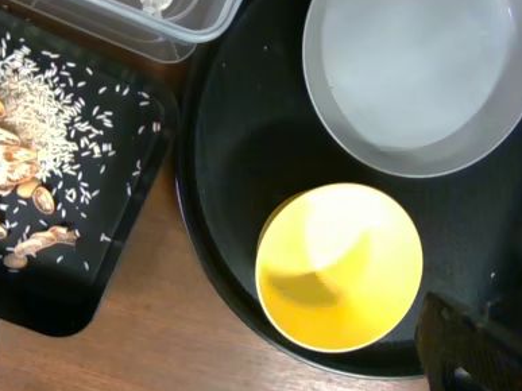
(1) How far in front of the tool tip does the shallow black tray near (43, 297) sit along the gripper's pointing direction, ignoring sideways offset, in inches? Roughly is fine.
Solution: roughly 7 in
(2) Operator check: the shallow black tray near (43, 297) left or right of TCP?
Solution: left
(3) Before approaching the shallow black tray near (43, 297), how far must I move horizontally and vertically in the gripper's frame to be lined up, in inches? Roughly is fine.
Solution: left: 5 in, down: 6 in
